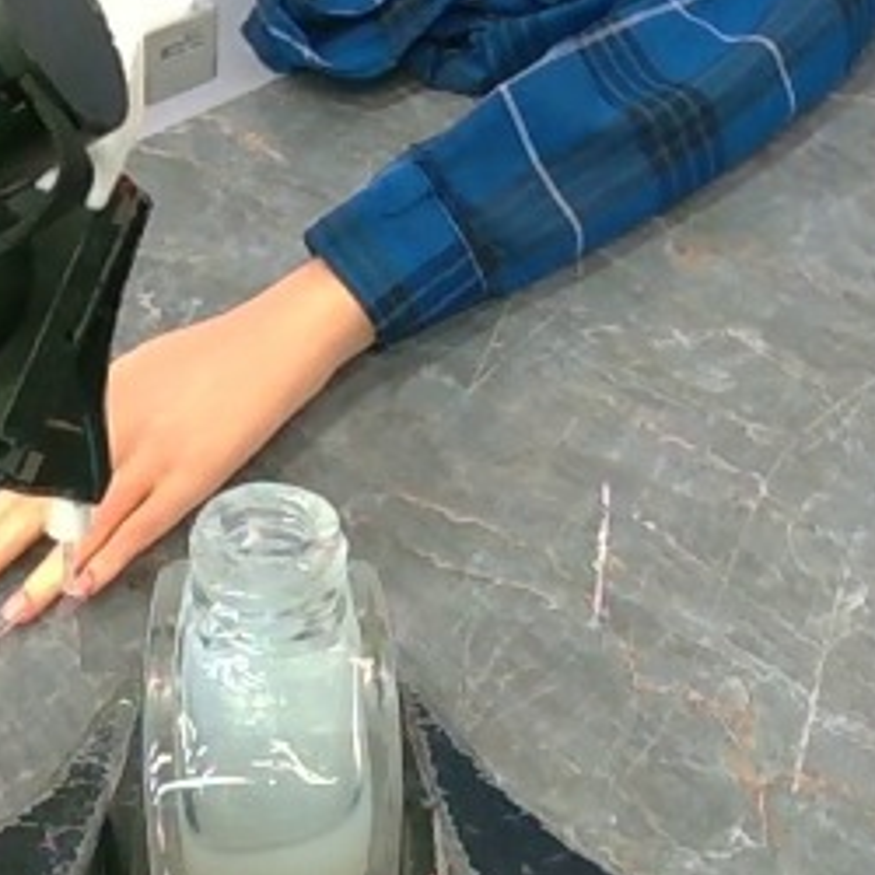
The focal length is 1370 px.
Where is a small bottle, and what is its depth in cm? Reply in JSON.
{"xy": [271, 715], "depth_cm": 10.8}
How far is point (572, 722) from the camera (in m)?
0.463
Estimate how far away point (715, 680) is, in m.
0.463
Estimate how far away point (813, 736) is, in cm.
44.3
